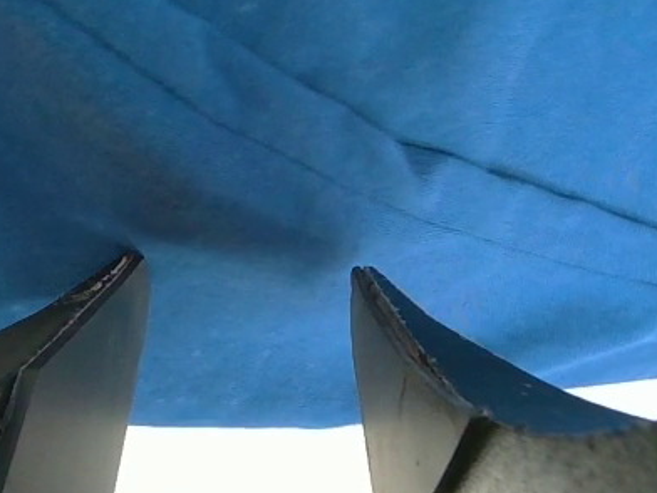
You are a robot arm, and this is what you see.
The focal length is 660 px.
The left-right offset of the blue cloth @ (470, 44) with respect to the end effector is 48 mm right.
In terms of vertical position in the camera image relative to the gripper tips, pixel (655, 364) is further down.
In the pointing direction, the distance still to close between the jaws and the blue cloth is 36 mm.
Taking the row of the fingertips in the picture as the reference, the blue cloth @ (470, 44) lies above it.
